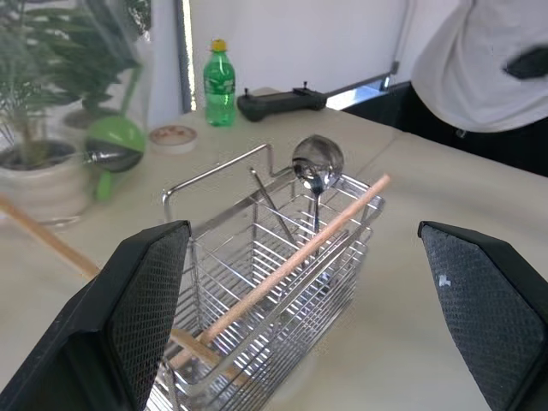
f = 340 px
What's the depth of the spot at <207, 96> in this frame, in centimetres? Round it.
68 cm.
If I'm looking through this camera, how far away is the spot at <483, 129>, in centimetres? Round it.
71 cm.
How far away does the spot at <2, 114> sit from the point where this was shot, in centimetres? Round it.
35 cm.
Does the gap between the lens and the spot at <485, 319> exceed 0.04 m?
Yes.
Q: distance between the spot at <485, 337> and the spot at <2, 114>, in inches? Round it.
18 in.
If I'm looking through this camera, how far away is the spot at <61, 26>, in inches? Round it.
14 in.
